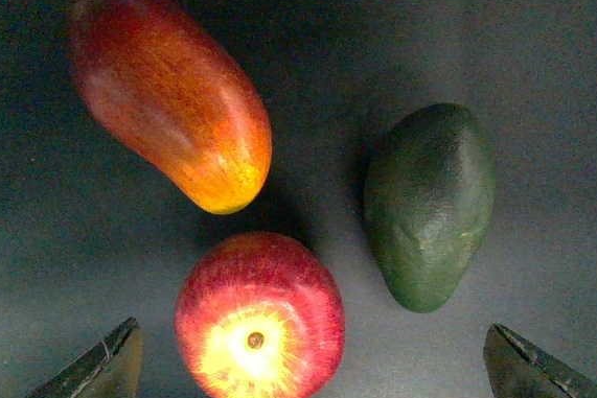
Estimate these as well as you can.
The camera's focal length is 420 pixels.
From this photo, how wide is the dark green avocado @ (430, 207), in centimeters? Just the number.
5.4
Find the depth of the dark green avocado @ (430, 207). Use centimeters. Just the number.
17.1
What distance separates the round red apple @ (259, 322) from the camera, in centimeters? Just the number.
16.4
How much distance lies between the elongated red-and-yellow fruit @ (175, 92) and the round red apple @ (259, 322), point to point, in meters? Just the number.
0.100
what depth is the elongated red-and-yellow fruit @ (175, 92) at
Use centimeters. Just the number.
17.1
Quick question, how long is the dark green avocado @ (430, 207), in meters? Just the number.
0.095
